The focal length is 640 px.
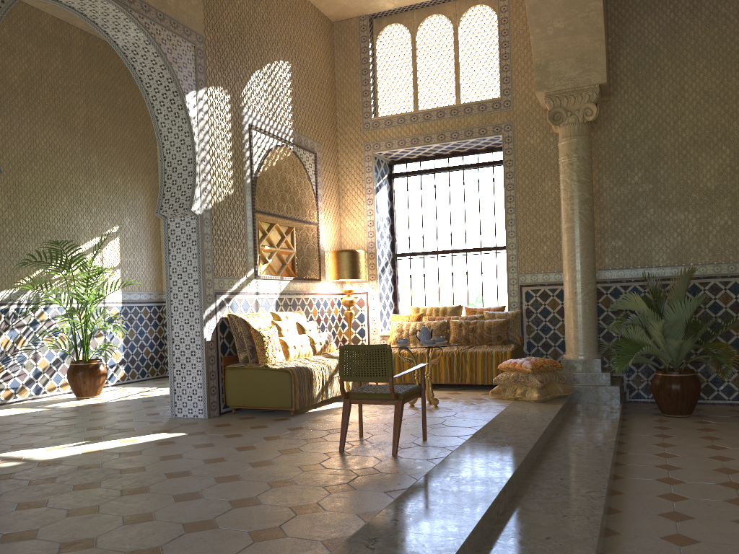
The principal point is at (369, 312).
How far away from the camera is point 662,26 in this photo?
11.7m

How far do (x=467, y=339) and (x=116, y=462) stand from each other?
7178 millimetres

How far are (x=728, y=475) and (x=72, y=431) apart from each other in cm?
841

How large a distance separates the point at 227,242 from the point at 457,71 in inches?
255

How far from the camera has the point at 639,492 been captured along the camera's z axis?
6519 mm

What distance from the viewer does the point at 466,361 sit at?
11852 millimetres

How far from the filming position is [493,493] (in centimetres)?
546

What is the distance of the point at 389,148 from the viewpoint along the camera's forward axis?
1379cm

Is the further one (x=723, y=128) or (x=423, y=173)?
(x=423, y=173)

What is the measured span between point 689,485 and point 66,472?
6.51 m

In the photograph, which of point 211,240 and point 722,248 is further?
point 722,248

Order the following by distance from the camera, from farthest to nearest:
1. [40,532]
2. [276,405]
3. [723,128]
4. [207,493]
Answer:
1. [723,128]
2. [276,405]
3. [207,493]
4. [40,532]

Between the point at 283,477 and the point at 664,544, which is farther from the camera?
the point at 283,477

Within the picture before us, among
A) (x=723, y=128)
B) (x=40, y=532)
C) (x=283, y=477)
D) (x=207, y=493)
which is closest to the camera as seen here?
(x=40, y=532)

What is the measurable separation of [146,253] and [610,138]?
10.9 m

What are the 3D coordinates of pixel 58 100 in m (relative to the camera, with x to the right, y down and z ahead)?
(-6.58, -4.48, 13.51)

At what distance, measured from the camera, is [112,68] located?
1496 centimetres

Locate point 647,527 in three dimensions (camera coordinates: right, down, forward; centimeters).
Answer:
(240, 186, 552)

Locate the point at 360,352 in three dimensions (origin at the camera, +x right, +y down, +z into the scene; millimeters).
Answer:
(-101, 443, 7127)

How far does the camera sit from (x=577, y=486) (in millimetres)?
6174

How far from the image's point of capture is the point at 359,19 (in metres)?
14.0

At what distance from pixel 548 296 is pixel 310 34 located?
7261 millimetres

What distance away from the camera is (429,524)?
15.6 feet
